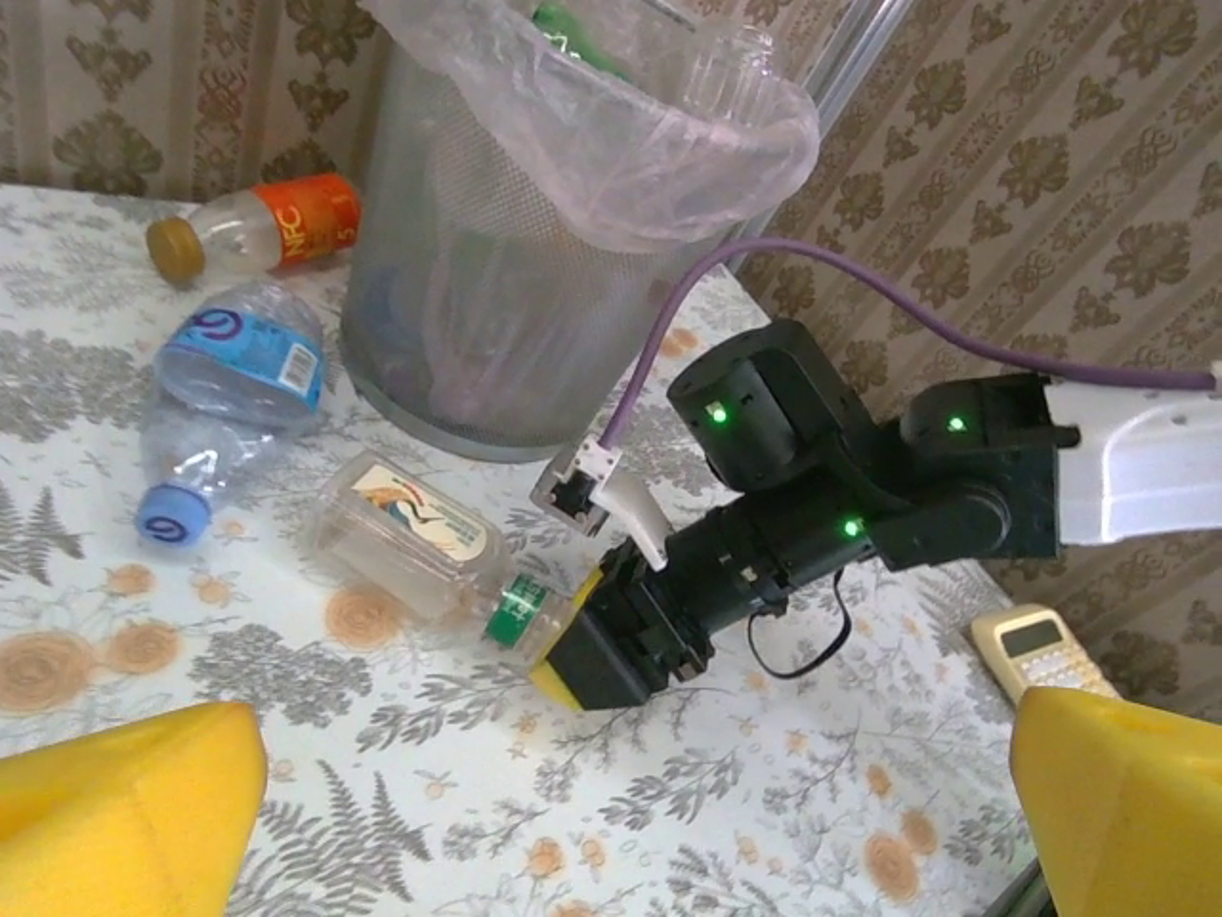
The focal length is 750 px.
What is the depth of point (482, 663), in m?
0.434
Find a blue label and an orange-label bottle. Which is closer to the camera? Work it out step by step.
Blue label: at (260, 348), depth ≈ 45.3 cm
Orange-label bottle: at (316, 209), depth ≈ 56.5 cm
Comparison: 45.3 < 56.5
Answer: blue label
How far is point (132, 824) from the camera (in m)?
0.070
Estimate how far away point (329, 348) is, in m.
0.549
